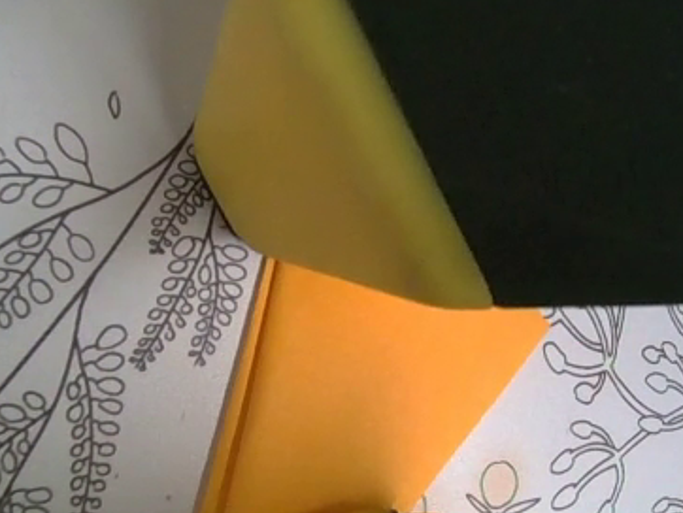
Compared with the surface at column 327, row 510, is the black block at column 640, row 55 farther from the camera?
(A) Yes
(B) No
(B) No

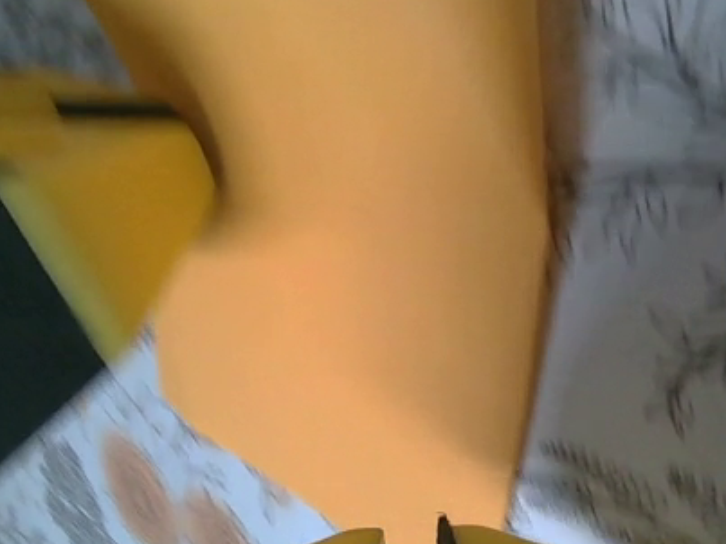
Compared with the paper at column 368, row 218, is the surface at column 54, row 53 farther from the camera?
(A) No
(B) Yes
(B) Yes

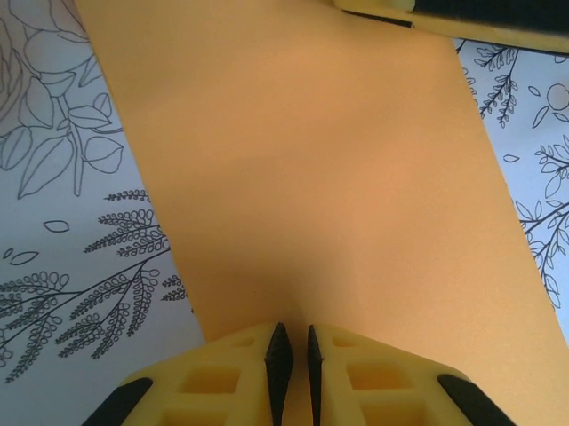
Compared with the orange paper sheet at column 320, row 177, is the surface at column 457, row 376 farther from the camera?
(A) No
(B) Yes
(A) No

